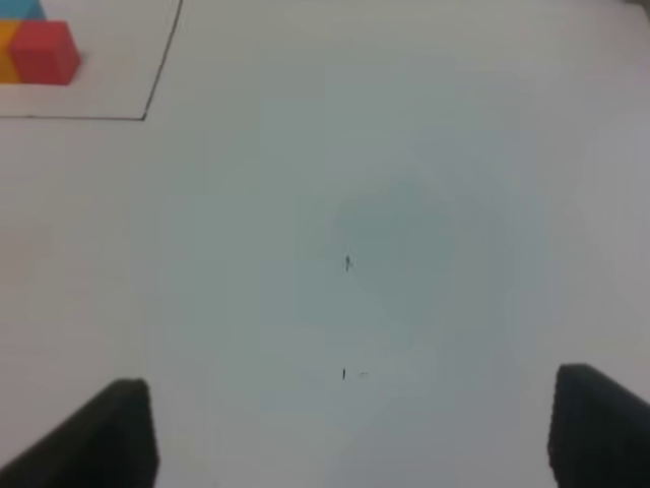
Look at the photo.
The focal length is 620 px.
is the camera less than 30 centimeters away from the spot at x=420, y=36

no

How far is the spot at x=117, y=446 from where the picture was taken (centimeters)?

10.1

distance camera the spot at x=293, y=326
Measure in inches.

16.0

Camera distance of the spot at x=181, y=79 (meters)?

0.566

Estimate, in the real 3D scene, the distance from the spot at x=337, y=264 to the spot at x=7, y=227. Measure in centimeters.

24.1

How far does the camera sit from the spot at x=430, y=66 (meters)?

0.588

